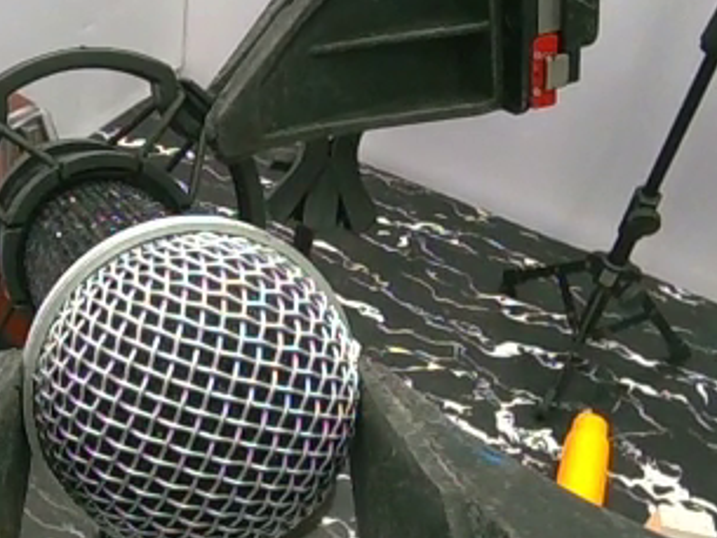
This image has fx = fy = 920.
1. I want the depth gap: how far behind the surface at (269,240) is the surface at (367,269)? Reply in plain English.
Subtracting the depth of the surface at (269,240) from that of the surface at (367,269) gives 71.3cm.
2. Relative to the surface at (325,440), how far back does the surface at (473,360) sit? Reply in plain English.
The surface at (473,360) is more remote from the camera than the surface at (325,440) by 65.6cm.
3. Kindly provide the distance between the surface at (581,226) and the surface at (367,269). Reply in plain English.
The direct distance between the surface at (581,226) and the surface at (367,269) works out to 23.3cm.
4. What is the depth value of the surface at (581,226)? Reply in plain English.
The range from the camera to the surface at (581,226) is 95.0cm.
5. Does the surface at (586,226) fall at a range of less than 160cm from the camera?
yes
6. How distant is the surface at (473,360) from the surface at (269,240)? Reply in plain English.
From the surface at (269,240) to the surface at (473,360) it is 66.0cm.
